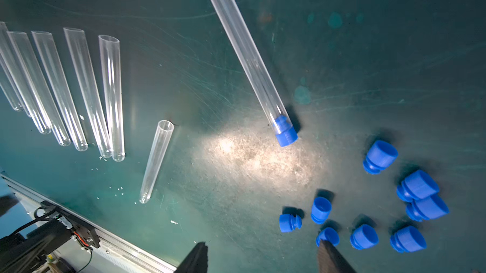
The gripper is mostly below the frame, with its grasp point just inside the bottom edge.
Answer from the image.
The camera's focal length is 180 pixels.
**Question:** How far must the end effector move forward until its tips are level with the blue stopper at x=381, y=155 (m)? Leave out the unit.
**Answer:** 0.043

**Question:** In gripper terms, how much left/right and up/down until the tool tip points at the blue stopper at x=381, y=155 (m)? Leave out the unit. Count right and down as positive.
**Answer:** [+0.080, -0.032]

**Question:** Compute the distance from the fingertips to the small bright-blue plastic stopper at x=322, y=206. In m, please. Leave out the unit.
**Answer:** 0.083

